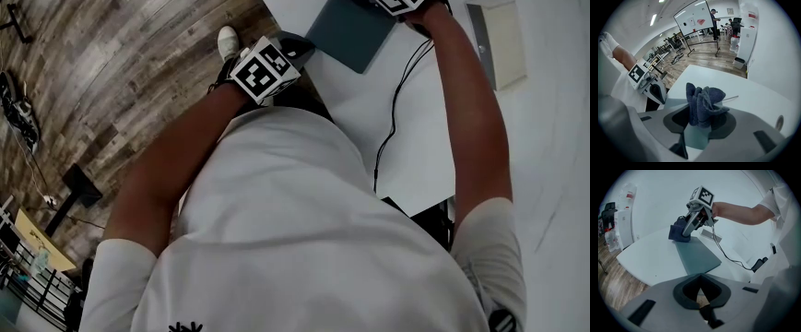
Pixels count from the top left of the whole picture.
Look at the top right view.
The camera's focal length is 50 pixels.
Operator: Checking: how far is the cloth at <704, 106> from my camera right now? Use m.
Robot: Looks like 0.075 m.
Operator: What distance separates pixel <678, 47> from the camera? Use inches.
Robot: About 93.5 in from the camera.
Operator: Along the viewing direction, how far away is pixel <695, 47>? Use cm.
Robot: It's 220.0 cm away.
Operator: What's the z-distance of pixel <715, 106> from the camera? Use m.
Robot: Pixel <715, 106> sits about 0.084 m away.
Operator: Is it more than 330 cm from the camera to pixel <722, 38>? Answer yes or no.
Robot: No
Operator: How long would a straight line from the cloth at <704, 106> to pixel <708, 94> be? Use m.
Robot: Close to 0.024 m.
